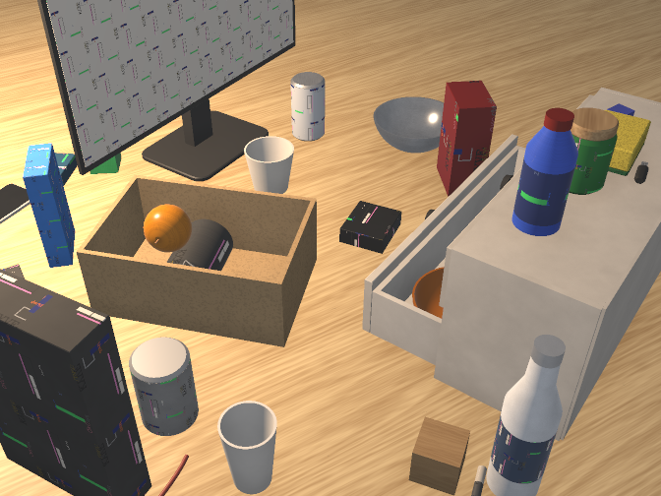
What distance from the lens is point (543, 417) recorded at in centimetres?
78.5

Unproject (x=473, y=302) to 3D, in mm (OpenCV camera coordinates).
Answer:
(170, 65, 906)

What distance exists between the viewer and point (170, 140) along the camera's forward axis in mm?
1482

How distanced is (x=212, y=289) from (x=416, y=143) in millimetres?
558

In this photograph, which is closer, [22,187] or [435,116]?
[22,187]

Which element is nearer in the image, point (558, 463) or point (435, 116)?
point (558, 463)

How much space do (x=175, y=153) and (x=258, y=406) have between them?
0.73 meters

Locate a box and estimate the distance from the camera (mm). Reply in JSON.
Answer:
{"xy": [464, 132], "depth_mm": 1270}

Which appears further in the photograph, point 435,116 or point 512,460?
point 435,116

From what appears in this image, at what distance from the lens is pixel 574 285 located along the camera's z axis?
2.737 ft

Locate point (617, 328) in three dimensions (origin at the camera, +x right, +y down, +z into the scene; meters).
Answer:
(0.364, 0.102, 0.977)

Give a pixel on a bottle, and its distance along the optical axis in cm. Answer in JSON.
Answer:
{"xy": [528, 423], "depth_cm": 79.0}

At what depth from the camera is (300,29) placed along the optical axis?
192.9cm

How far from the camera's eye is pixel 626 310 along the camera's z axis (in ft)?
3.23

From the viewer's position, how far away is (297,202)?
1.14 metres

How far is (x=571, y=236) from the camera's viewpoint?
2.958 feet

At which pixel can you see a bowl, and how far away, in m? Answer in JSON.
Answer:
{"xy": [410, 123], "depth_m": 1.526}

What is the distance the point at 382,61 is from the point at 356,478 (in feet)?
3.73

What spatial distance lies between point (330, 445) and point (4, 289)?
43.5 cm

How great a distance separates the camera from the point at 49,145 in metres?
1.15
